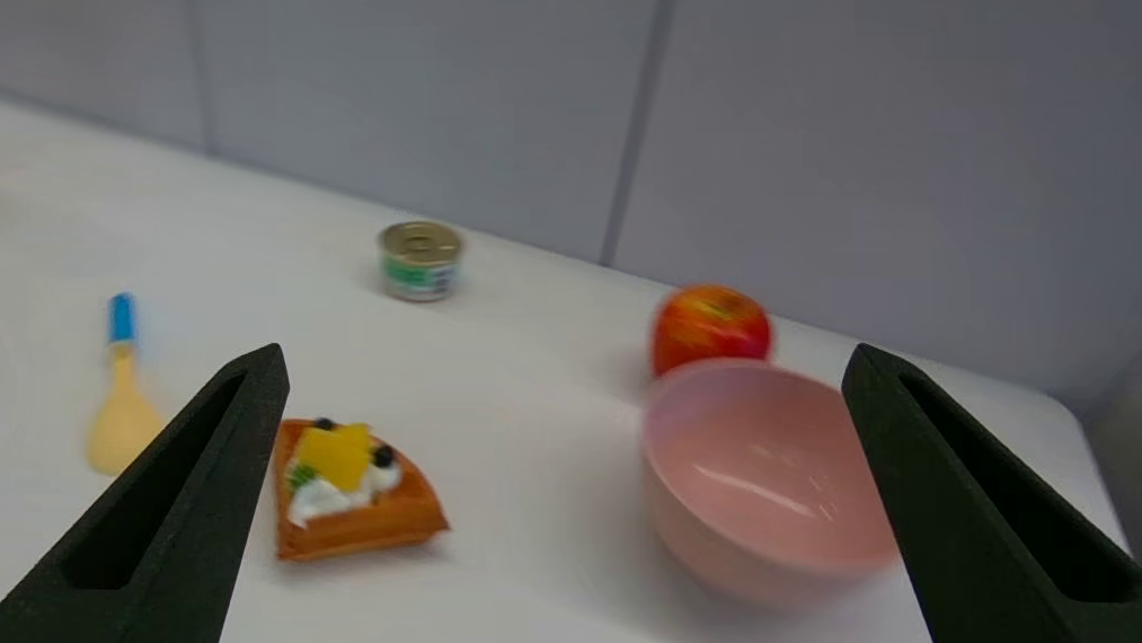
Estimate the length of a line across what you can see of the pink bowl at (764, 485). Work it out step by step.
True span ≈ 14.6 cm
Opposite edges: (709, 360), (801, 606)
Span in pixels = √((801 - 709)² + (606 - 360)²) = 263 px
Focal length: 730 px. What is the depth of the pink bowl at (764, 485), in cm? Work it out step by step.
Depth = focal length × true span / span in pixels = 730 × 14.6 / 263 = 40.5 cm
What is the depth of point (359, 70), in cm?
62.2
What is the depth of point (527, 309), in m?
0.60
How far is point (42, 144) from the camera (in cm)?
73.8
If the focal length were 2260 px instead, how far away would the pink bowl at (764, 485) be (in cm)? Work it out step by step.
Depth = focal length × true span / span in pixels = 2260 × 14.6 / 263 = 125.5 cm
